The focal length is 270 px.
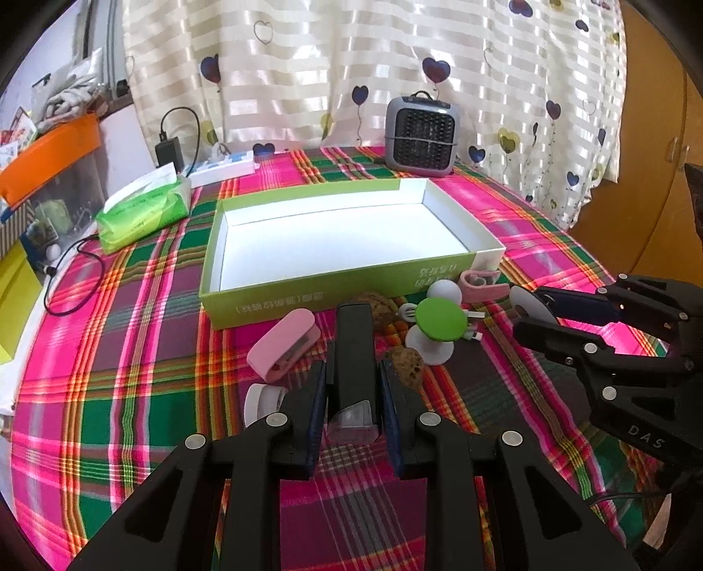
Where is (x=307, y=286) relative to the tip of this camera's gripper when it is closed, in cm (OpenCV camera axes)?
(-2.8, -4.2, 4.1)

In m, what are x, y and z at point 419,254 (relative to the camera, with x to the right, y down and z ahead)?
(0.064, -0.040, 0.246)

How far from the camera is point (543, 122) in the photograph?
540mm

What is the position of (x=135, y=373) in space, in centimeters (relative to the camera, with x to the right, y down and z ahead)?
(-15.8, 5.5, 14.6)

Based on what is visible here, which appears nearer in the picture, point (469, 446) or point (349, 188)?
point (469, 446)

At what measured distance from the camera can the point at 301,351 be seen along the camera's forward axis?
0.159 meters

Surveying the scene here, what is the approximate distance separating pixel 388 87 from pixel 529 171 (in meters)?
0.559

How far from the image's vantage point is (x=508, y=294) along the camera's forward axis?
21.3cm

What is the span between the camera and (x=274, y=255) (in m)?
0.238

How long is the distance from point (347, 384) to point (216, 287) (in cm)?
14.5

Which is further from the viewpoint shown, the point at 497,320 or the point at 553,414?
the point at 497,320

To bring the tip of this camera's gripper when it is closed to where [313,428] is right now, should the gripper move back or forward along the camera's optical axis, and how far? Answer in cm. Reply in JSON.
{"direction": "back", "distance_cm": 5.3}

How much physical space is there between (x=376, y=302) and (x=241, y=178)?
354 millimetres

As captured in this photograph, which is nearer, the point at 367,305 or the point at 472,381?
the point at 367,305

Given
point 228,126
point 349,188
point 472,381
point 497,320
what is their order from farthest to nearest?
point 228,126
point 349,188
point 497,320
point 472,381

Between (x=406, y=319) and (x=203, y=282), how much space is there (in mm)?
143

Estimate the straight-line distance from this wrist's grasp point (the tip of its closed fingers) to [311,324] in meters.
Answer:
0.041

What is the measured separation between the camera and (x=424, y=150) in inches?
14.68

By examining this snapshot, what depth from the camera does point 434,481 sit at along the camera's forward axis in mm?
55

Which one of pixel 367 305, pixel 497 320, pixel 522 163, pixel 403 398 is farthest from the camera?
pixel 522 163

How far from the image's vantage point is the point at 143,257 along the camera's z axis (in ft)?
0.775

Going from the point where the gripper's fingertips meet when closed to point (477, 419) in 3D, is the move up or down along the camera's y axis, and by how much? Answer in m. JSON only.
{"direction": "down", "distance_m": 0.039}

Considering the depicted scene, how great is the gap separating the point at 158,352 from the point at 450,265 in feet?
0.758

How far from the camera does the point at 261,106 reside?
0.394 meters

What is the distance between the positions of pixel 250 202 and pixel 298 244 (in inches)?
2.99

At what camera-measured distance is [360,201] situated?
298 millimetres

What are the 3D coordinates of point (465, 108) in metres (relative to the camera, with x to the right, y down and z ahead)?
(0.261, -0.437, 0.469)
